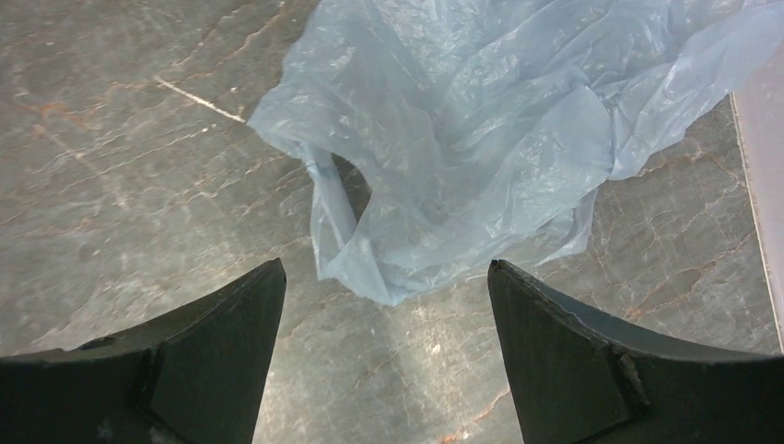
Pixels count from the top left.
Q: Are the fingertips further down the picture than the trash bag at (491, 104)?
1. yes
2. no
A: 1. yes
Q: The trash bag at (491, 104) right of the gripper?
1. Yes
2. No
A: 1. Yes
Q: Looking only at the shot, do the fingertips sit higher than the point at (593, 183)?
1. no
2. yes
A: 1. no
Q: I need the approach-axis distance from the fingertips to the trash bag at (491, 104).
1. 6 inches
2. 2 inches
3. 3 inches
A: 3. 3 inches
